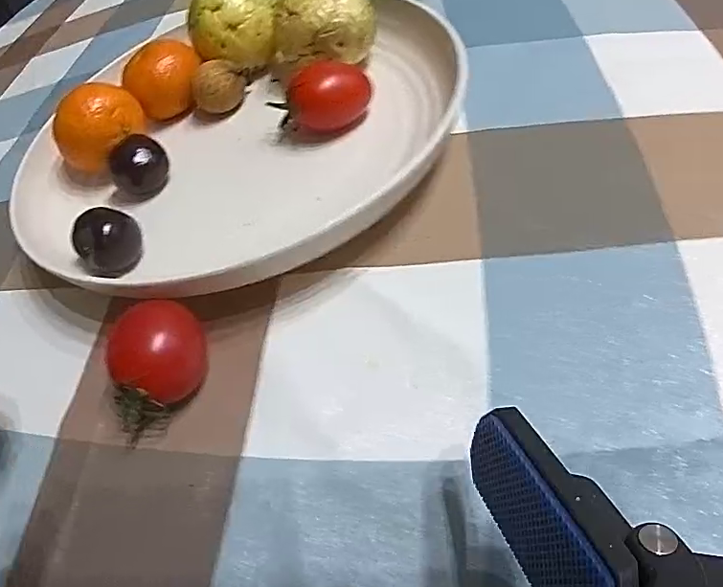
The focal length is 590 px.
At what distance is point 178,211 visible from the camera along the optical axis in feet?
0.74

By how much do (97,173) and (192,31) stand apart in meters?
0.09

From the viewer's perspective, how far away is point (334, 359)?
6.86 inches

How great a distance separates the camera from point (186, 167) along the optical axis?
0.24m

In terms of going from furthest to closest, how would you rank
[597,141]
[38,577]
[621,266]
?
[597,141], [621,266], [38,577]

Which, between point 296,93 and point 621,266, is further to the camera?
point 296,93

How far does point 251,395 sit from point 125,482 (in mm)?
46

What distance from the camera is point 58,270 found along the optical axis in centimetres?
18.0

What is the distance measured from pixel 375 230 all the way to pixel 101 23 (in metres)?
0.37

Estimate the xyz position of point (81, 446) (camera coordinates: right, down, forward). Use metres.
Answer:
(-0.087, 0.051, 0.168)

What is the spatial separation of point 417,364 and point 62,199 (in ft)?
0.59

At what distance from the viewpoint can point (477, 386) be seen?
0.16 metres

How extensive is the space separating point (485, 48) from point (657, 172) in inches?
4.46

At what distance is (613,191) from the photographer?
192mm

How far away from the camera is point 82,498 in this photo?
157 mm

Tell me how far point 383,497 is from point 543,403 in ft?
0.16

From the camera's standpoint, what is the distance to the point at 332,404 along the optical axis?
16.5 cm

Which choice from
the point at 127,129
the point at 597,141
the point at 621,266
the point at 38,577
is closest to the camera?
the point at 38,577

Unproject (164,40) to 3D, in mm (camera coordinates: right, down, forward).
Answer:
(-95, -128, 264)

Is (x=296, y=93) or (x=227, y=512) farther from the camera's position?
(x=296, y=93)

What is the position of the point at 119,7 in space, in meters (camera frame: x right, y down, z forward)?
(-0.202, -0.251, 0.436)

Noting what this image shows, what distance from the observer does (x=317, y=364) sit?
0.571 feet
